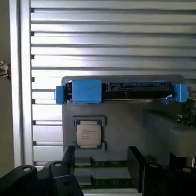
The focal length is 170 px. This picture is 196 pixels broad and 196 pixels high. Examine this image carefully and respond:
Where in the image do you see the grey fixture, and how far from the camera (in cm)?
(131, 121), 31.6 cm

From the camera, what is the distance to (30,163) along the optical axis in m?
0.318

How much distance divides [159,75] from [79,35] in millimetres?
159

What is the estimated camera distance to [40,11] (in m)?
0.299

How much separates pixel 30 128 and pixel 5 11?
43.08 inches

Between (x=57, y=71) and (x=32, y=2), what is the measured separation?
126mm

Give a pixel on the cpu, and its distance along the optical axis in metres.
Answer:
[88,135], 0.298 metres

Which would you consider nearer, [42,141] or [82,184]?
[82,184]

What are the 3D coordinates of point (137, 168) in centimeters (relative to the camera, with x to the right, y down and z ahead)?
(2.6, 4.7, 11.4)

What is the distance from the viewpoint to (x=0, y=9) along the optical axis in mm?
1081

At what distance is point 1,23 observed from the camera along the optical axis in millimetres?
1087

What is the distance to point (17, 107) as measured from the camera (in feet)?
1.004

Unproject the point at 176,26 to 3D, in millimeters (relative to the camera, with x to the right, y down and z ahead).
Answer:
(138, -126, 313)

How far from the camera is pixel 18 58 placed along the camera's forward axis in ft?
0.988

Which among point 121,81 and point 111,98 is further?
point 121,81

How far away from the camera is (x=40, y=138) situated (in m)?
0.315

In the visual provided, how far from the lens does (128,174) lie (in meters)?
0.320

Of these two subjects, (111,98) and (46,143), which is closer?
(111,98)

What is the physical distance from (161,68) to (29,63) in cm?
23.9
